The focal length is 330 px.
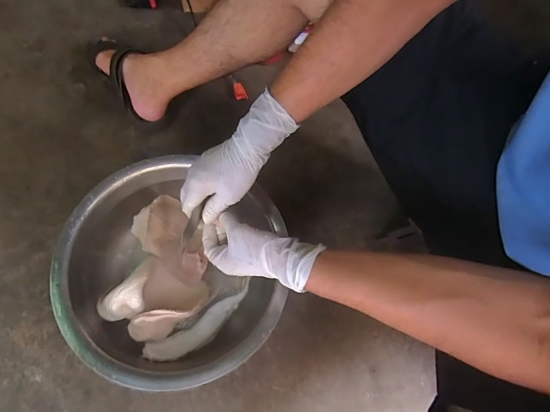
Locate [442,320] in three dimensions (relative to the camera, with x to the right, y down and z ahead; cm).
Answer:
(13.8, 9.6, 28.6)

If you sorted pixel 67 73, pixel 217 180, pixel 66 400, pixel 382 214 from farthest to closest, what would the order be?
pixel 67 73, pixel 382 214, pixel 66 400, pixel 217 180

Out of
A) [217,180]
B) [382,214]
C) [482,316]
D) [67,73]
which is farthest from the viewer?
[67,73]

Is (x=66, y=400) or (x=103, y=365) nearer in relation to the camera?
(x=103, y=365)

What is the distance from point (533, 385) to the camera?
0.25 m

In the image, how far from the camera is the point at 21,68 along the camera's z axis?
0.71m

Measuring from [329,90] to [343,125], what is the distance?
37.5 centimetres

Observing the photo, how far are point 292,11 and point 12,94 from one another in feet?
2.06

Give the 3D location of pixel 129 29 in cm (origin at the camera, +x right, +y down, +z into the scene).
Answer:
(-35.9, -43.3, 78.7)

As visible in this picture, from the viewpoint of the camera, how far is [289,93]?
372 millimetres

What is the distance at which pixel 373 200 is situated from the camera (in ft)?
2.16

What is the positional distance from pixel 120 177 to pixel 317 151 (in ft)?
1.29

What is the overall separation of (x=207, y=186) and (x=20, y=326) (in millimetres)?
403

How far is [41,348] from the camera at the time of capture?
1.594 feet

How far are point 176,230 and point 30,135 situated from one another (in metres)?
0.38

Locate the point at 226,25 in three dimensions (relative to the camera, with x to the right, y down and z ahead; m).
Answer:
(-0.074, -0.273, 0.495)

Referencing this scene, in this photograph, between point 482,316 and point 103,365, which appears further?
point 103,365

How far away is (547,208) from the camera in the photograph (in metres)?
0.28

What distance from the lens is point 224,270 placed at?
427 millimetres

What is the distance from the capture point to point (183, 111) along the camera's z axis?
69.8 cm

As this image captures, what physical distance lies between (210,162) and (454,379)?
33.0 centimetres

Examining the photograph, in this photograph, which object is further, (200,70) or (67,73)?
(67,73)

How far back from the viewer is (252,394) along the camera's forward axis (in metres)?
0.51
